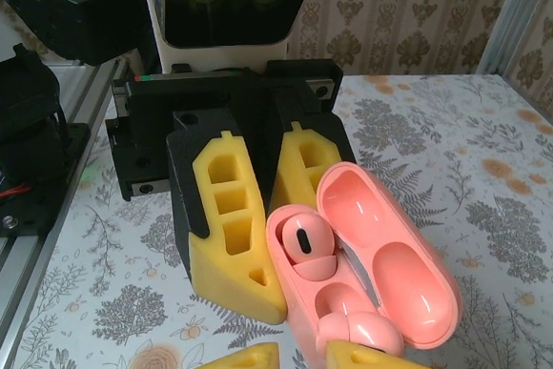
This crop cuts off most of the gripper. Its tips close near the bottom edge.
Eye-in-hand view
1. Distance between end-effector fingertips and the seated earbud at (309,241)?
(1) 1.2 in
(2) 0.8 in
1
